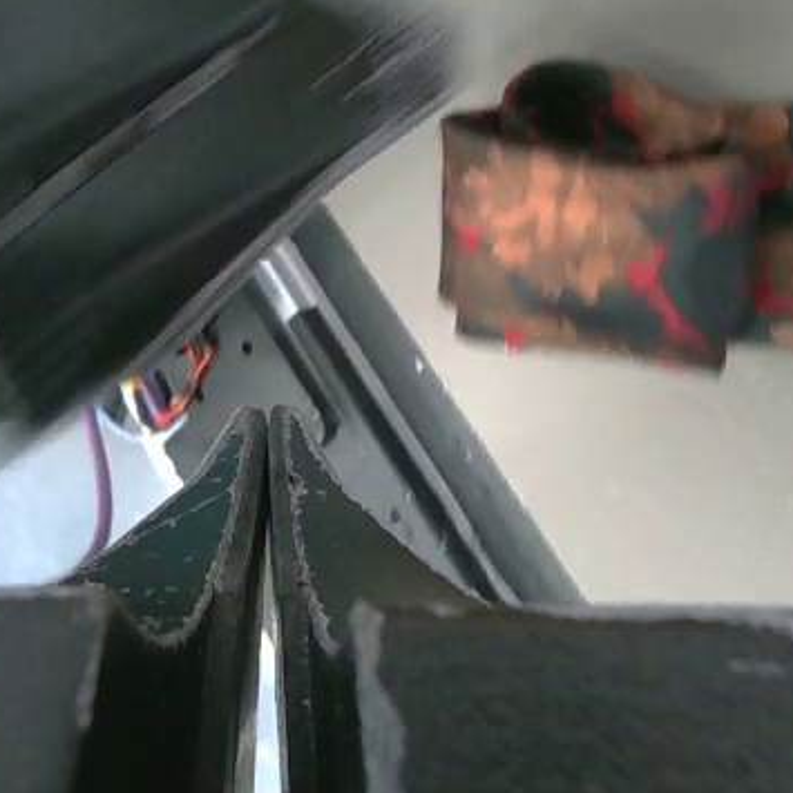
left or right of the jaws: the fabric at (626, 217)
right

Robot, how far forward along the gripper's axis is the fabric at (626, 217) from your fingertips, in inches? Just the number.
2.5

